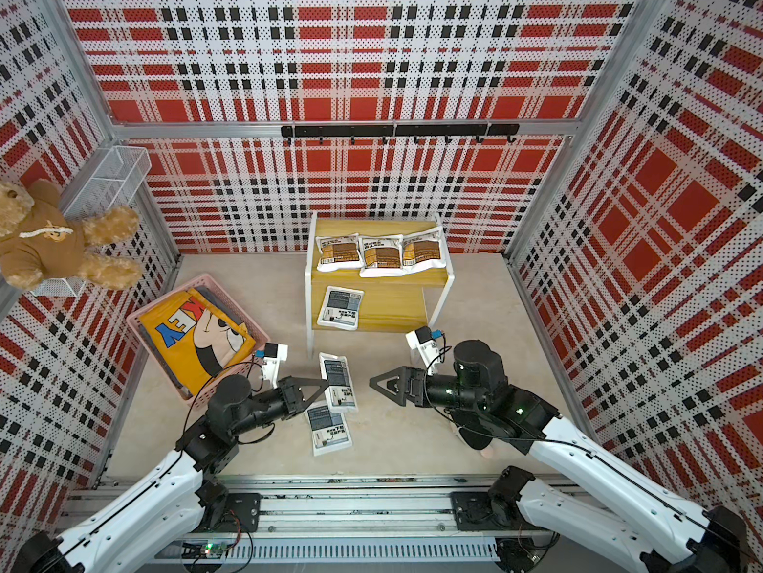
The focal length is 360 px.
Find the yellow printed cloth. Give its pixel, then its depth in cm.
(199, 339), 94.9 cm
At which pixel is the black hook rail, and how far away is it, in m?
(382, 131), 0.914 m
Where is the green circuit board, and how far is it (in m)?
(211, 550), 0.702 m
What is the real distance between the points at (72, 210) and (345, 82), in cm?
66.5
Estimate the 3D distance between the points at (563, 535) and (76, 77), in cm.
129.7
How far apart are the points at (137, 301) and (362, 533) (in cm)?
85.5
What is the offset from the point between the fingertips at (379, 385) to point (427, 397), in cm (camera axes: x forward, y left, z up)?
-7.6, -7.4, 0.0
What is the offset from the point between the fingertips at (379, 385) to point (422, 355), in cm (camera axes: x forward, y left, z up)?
-4.7, -7.3, 6.8
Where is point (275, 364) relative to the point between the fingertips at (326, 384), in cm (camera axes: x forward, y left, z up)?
-2.3, 10.0, 4.6
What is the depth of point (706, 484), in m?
0.64
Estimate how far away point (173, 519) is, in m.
0.58
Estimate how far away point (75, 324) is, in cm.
80.0
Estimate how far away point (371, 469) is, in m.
0.82
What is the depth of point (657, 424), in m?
0.73
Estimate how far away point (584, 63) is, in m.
0.82
